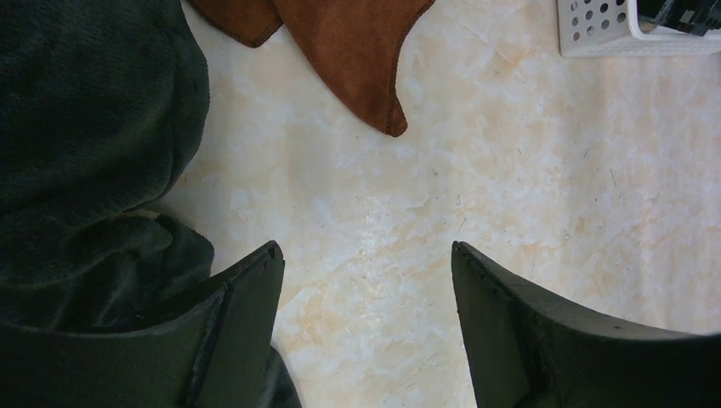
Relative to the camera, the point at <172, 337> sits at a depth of 6.4 centimeters.
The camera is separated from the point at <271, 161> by 28.7 centimeters.
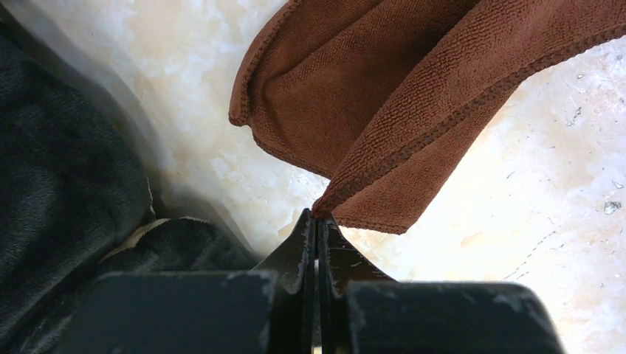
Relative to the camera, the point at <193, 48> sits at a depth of 21.2 centimeters.
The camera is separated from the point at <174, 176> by 26.1 centimeters.
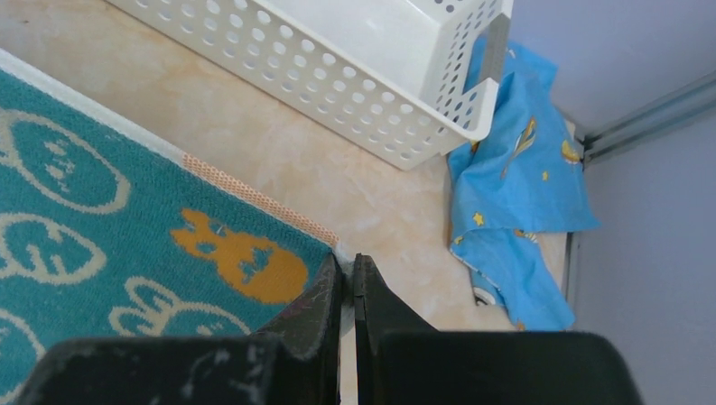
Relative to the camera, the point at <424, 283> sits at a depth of 30.7 centimeters.
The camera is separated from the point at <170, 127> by 25.9 centimeters.
